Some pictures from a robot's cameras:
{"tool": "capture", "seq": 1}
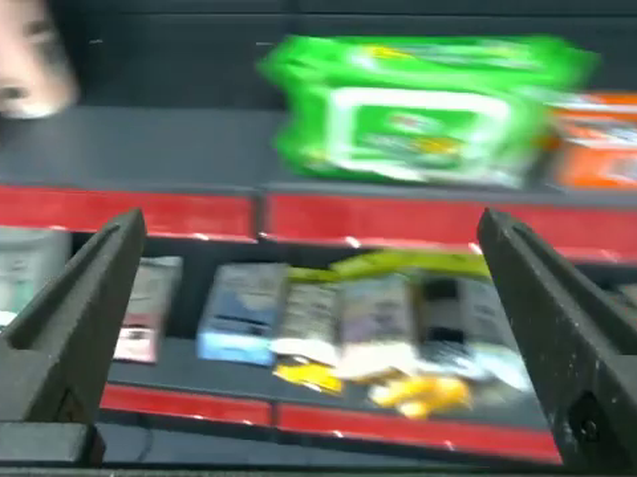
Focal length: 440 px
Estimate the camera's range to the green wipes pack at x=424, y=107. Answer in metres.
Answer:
0.311
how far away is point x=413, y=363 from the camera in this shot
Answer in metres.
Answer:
0.623
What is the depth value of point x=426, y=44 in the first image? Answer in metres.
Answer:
0.331
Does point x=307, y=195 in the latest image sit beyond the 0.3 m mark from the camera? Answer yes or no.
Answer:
yes
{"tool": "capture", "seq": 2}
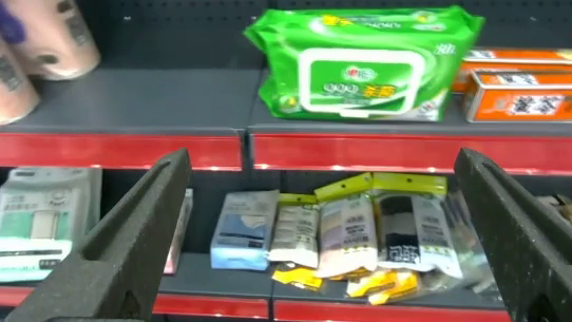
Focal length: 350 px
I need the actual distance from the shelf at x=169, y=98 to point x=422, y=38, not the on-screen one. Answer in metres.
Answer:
0.299
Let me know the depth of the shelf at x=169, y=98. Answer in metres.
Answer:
0.439
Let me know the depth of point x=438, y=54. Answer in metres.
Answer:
0.312
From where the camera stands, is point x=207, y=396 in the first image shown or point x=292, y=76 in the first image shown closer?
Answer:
point x=292, y=76 in the first image shown
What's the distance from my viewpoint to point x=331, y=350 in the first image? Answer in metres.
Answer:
0.676
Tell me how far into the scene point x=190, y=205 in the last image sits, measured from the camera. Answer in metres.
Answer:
0.810
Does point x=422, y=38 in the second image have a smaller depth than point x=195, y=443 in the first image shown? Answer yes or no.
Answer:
yes
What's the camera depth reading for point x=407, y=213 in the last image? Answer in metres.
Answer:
0.669
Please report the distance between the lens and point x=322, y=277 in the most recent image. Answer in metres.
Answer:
0.658
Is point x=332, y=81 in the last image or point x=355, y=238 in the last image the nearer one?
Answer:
point x=332, y=81 in the last image
